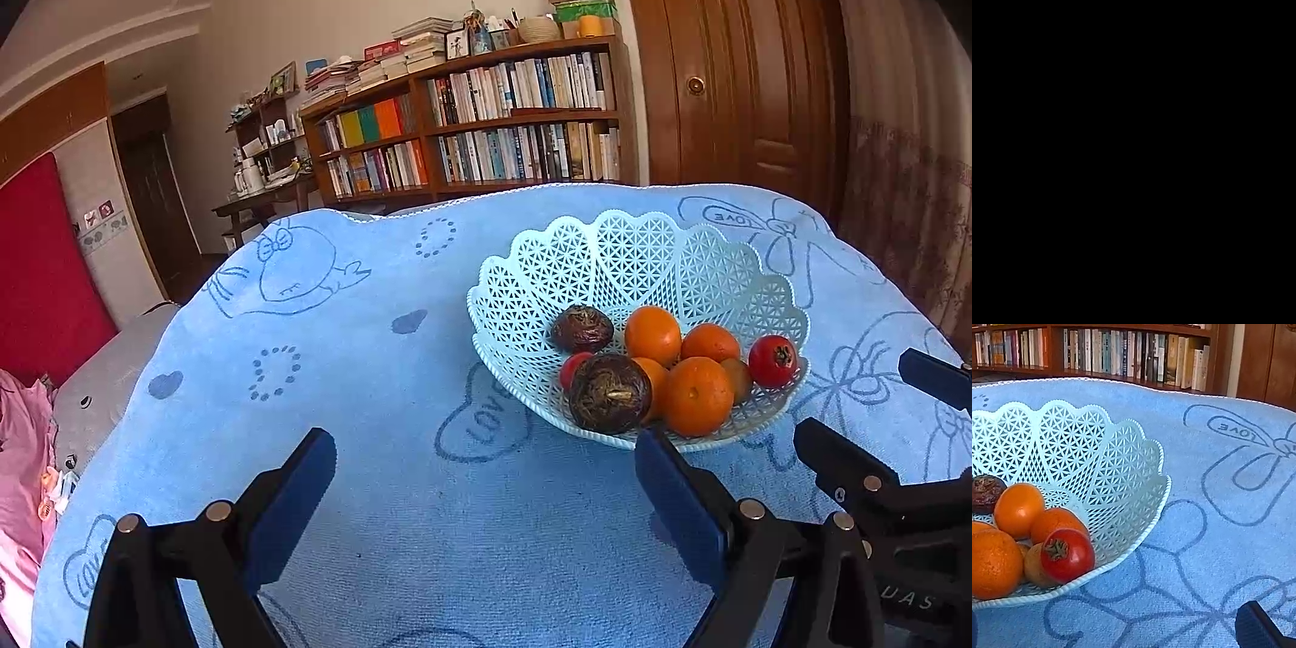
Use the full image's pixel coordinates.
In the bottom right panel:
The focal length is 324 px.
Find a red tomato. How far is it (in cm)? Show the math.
Location: (1067, 555)
Opposite edges: (1039, 563), (1092, 546)
Apparent size = √((1092 - 1039)² + (563 - 546)²) = 56 px
Actual size ≈ 2.7 cm
Distance from the camera = focal length × actual size / apparent size = 324 × 2.7 / 56 = 15.6 cm
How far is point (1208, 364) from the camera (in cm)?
110.3
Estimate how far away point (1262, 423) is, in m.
0.403
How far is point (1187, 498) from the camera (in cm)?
27.3
